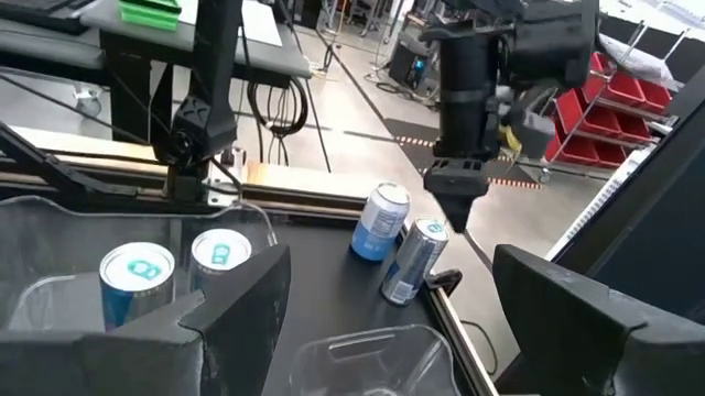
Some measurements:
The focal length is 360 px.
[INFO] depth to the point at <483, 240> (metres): 2.5
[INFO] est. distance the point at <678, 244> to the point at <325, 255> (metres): 1.0
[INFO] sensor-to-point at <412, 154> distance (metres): 3.3
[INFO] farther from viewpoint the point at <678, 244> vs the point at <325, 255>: point at <678, 244>
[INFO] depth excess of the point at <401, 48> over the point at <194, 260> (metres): 4.6
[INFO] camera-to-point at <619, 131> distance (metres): 3.6
